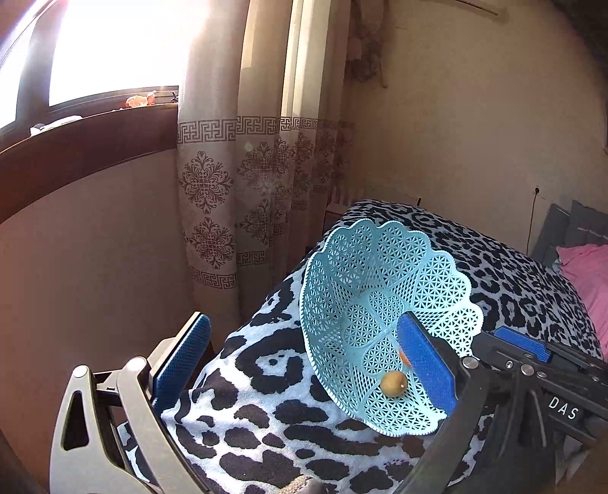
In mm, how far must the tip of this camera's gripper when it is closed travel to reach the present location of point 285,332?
110

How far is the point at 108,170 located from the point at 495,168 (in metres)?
1.99

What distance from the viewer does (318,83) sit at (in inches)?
32.77

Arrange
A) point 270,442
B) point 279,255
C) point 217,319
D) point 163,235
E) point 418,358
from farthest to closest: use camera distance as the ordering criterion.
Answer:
point 279,255 → point 217,319 → point 163,235 → point 270,442 → point 418,358

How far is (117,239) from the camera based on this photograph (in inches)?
15.83

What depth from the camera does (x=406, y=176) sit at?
1.52 m

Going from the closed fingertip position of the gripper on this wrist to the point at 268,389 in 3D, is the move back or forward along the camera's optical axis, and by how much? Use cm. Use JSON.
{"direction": "forward", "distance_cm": 4.0}

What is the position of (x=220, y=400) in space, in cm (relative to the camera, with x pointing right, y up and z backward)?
(-6.6, -12.4, -15.5)

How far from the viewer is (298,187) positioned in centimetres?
105.7

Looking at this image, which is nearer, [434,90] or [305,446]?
[305,446]

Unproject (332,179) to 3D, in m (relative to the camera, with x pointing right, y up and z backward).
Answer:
(0.225, 0.509, -1.649)

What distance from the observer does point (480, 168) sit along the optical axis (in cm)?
122.4

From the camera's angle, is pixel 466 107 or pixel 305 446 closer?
pixel 305 446

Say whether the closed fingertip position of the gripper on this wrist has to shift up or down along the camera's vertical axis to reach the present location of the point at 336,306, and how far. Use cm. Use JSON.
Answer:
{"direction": "down", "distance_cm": 2.2}

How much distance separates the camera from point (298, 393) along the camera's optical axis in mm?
171

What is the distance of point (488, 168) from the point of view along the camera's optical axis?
1.19m

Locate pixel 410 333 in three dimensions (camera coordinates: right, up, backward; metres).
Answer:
(0.051, -0.040, -0.097)

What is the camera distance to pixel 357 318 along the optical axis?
0.773 feet

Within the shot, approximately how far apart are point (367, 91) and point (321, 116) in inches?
26.33

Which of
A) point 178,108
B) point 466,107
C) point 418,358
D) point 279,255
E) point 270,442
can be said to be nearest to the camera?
point 418,358

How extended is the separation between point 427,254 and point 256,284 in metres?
0.62

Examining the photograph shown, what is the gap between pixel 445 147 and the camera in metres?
1.29

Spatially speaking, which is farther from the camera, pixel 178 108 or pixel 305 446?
pixel 178 108

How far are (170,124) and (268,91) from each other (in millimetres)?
258

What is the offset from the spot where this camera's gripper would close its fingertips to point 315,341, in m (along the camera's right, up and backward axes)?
(0.011, -0.037, -0.042)

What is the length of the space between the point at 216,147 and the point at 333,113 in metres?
0.95

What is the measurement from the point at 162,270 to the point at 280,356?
19.77 inches
